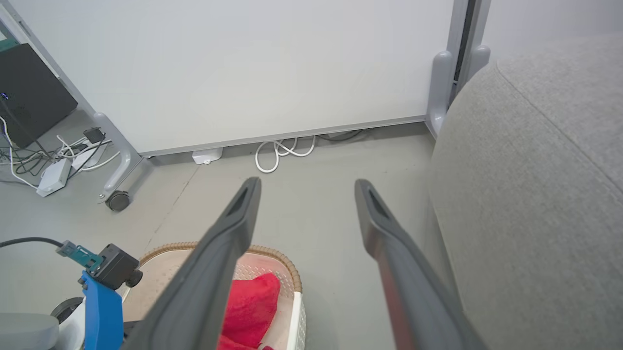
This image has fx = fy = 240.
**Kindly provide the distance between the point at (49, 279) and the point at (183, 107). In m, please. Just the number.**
0.581

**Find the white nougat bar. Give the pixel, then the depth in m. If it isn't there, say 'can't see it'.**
can't see it

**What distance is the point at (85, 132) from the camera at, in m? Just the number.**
1.047

